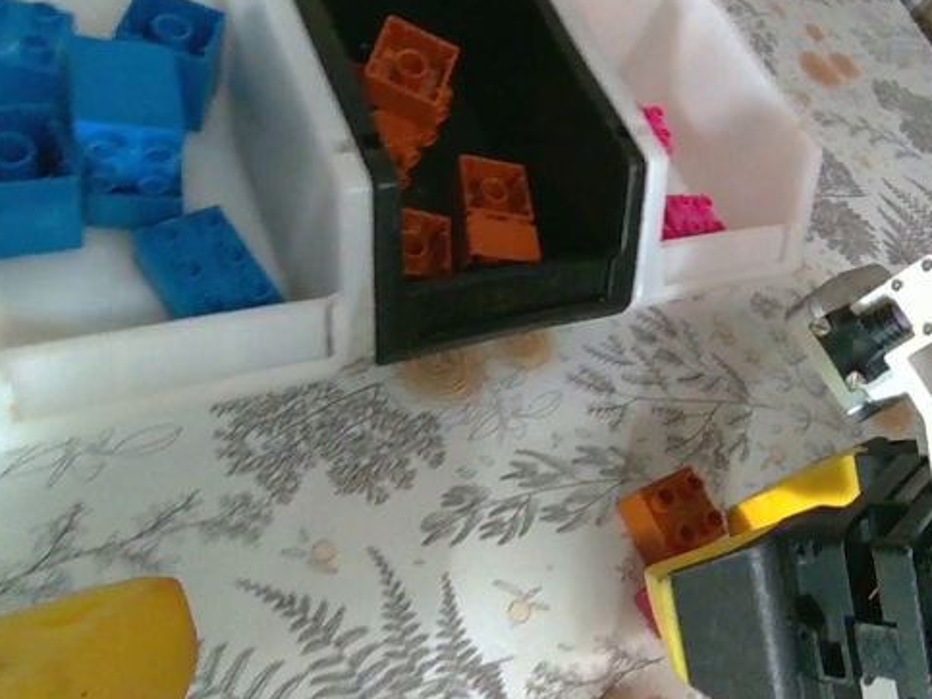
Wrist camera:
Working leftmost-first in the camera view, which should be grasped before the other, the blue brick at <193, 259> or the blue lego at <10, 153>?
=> The blue lego.
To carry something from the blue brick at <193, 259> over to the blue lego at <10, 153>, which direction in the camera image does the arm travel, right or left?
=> Left.
